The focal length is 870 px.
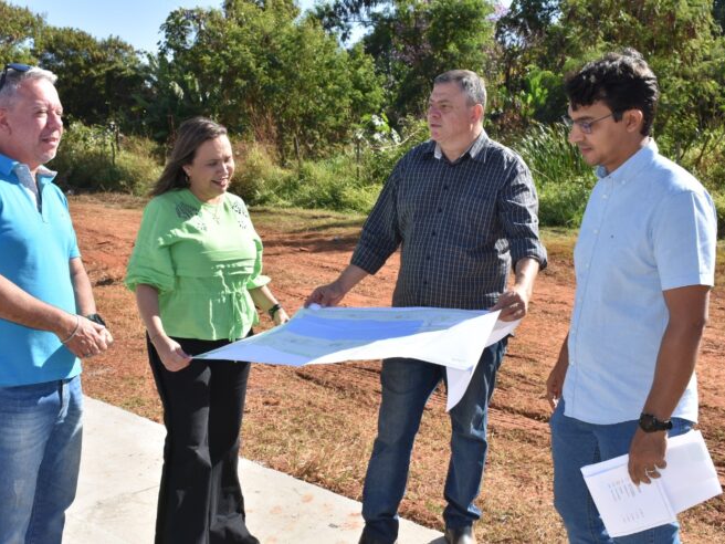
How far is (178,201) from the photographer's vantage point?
3475 millimetres

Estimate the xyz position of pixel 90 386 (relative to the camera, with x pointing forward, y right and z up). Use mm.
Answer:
(6484, -2029, -852)

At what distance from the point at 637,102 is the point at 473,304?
1.34 m

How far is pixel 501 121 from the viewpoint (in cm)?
1886

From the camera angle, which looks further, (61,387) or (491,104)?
(491,104)

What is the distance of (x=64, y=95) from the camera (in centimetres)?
3569

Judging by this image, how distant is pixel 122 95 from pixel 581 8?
25.4m

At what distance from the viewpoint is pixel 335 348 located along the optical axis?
298cm

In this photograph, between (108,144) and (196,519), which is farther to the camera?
(108,144)

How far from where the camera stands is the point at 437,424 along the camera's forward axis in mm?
5680

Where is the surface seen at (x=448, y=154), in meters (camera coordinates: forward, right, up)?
(3.76, 0.37, 0.51)

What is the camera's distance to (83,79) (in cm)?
3632

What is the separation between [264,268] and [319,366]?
14.5 feet

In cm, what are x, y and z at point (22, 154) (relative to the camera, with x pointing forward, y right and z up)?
(285, -111, 39)

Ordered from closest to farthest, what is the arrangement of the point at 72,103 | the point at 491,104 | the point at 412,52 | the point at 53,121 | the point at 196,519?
1. the point at 53,121
2. the point at 196,519
3. the point at 491,104
4. the point at 412,52
5. the point at 72,103

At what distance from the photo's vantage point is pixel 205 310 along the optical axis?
347cm

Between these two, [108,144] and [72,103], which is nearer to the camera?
[108,144]

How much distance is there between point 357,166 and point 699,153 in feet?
22.4

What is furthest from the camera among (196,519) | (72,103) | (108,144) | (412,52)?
(72,103)

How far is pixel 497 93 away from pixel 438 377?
17049 mm

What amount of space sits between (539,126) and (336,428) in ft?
41.3

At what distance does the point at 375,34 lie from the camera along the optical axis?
34.6m

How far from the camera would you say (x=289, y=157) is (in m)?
21.1
